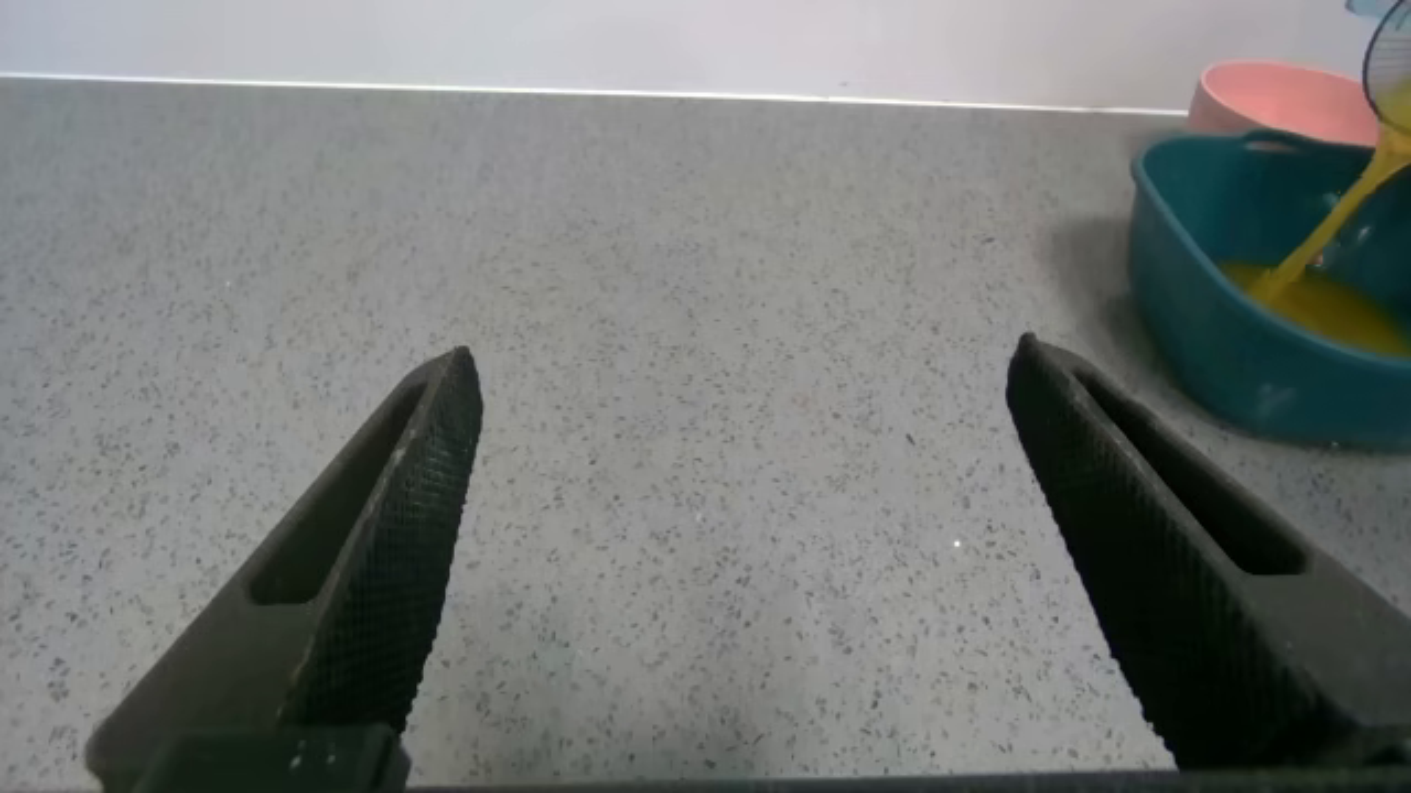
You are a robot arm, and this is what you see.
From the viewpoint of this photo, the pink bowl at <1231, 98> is 536 mm away.
